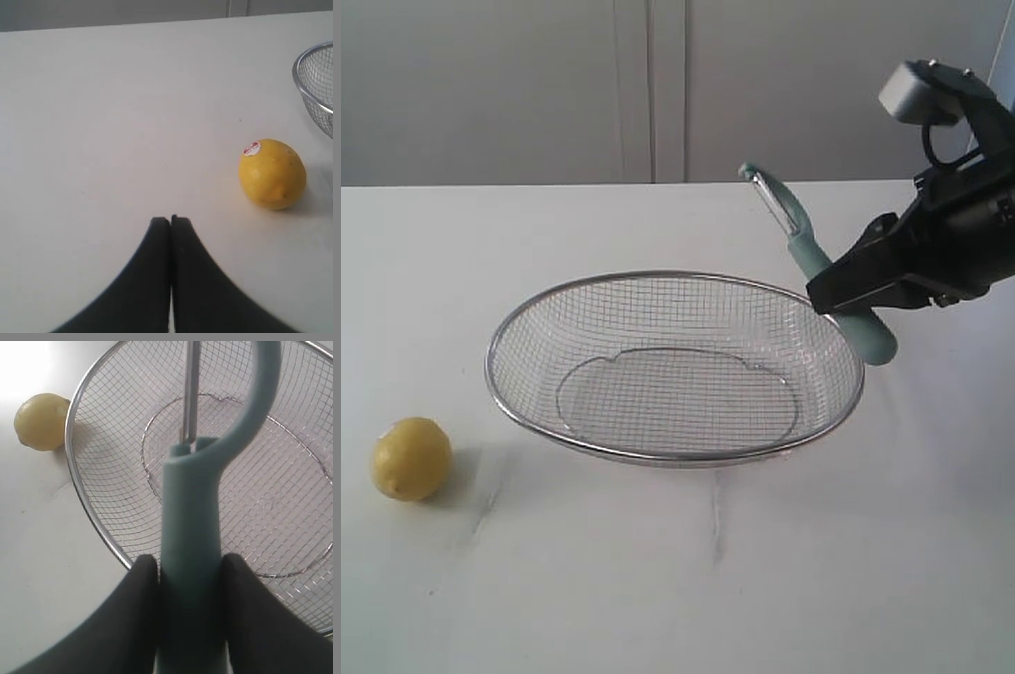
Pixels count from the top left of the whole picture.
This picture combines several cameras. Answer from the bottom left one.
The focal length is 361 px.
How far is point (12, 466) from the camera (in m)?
0.45
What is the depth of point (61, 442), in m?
0.41
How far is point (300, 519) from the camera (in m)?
0.29
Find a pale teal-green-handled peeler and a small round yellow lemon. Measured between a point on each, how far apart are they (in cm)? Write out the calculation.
Pale teal-green-handled peeler: at (193, 495), depth ≈ 10.8 cm
Small round yellow lemon: at (41, 421), depth ≈ 38.7 cm
Offset across the image ≈ 17.1 cm
Depth offset = 38.7 - 10.8 = 27.9 cm
Total distance = √(offset across the image² + depth offset²) = √(17.1² + 27.9²) = 32.7 cm
